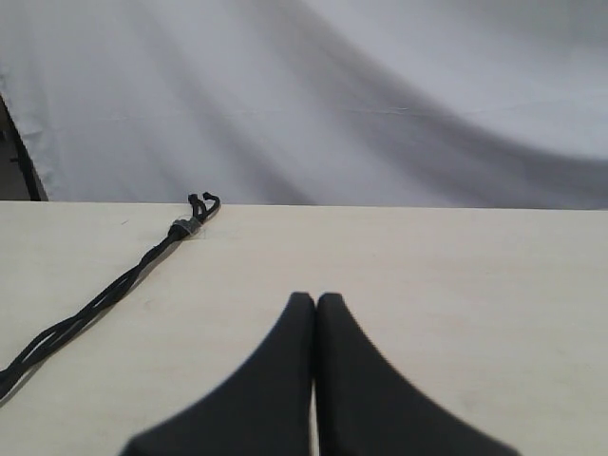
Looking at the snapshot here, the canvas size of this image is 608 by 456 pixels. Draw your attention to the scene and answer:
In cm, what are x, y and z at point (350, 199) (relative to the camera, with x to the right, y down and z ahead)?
(10.5, -2.1, 104.3)

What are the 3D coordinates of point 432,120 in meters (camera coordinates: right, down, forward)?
(0.258, -0.176, 0.935)

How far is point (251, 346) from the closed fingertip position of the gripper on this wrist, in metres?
0.334

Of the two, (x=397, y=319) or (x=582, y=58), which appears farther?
(x=582, y=58)

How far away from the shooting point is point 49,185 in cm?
123.2

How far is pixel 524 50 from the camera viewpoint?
84.6 centimetres

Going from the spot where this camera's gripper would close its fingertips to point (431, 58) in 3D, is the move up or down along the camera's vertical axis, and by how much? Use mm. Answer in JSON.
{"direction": "up", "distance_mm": 316}

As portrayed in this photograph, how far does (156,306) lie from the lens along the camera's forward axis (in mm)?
505

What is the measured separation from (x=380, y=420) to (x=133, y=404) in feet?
1.228

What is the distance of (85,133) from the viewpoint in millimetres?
1135

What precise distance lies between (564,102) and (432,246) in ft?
1.606

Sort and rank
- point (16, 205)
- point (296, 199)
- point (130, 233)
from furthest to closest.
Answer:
point (296, 199) → point (16, 205) → point (130, 233)

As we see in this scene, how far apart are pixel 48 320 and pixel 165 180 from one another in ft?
2.208

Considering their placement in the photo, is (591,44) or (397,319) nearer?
(397,319)

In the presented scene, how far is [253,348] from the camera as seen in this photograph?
0.433 metres

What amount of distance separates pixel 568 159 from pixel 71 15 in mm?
1055

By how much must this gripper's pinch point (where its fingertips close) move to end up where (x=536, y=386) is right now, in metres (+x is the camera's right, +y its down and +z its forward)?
(0.182, 0.106, 0.252)

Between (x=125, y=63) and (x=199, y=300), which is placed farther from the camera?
(x=125, y=63)

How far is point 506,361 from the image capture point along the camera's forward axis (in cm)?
39.9

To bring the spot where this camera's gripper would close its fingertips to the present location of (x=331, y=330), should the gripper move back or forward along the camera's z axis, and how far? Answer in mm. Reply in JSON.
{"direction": "back", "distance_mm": 25}

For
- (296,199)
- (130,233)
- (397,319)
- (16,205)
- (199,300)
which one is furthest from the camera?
(296,199)

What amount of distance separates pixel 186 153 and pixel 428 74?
562 mm

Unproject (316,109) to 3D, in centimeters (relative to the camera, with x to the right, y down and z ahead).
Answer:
(2.9, -20.7, 97.9)

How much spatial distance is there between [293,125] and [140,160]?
0.397 metres

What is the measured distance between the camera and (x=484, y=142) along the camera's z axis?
930mm

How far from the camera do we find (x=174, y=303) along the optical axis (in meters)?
0.509

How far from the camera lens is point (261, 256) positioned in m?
0.591
